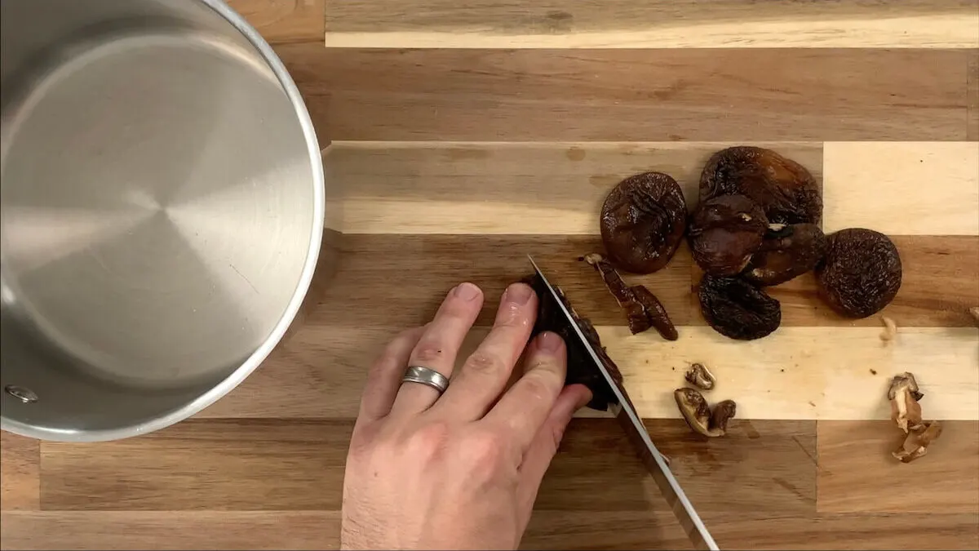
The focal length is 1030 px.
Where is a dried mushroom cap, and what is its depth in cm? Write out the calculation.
Position in the image: (574, 345)
Endpoints: (532, 274), (612, 403)
Apparent span = √((612 − 532)² + (403 − 274)²) = 152 px
True span ≈ 7.2 cm
Distance = focal length × true span ÷ apparent span = 1030 × 7.2 ÷ 152 = 48.8 cm
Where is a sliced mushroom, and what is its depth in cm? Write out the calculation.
Position in the image: (635, 301)
Endpoints: (587, 254), (675, 339)
Apparent span = √((675 − 587)² + (339 − 254)²) = 122 px
True span ≈ 5.8 cm
Distance = focal length × true span ÷ apparent span = 1030 × 5.8 ÷ 122 = 49.0 cm
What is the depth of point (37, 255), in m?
0.513
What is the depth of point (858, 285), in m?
0.477
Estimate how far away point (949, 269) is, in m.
0.495
